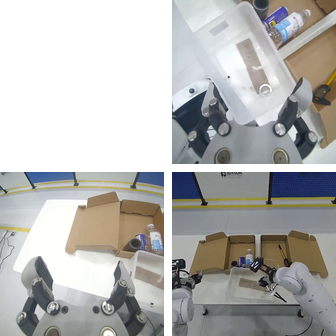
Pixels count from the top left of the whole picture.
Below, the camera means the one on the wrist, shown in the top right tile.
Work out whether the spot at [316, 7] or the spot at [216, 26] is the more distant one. The spot at [316, 7]
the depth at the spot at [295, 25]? 217 mm
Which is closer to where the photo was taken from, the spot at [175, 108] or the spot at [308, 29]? The spot at [308, 29]
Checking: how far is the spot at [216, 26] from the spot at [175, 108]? 906 mm
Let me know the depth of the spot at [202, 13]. 266 mm
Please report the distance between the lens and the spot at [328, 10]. 247 mm
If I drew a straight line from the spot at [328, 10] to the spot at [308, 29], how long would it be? 179 mm
